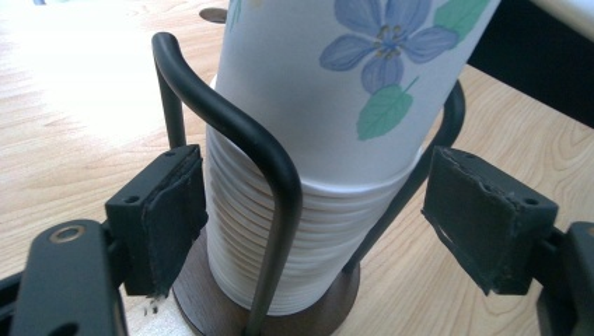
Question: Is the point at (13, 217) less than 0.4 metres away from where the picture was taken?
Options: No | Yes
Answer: Yes

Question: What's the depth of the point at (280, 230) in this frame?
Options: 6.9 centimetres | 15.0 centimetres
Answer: 6.9 centimetres

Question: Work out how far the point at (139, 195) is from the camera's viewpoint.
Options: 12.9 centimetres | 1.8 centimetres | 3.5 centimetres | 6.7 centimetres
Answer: 6.7 centimetres

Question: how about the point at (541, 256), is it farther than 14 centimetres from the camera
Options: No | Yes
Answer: No

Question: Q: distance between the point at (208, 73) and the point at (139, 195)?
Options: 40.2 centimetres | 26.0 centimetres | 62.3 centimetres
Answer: 26.0 centimetres

